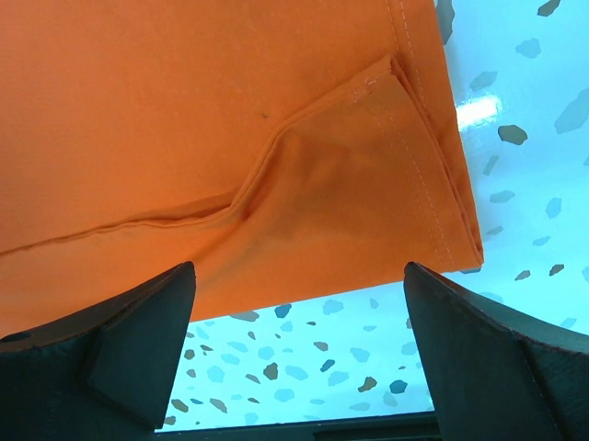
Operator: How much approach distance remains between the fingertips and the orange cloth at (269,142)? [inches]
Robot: 2.8 in
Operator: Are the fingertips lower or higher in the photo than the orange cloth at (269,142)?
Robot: lower
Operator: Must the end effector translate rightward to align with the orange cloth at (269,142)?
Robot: no
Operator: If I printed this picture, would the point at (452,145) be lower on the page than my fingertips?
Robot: no
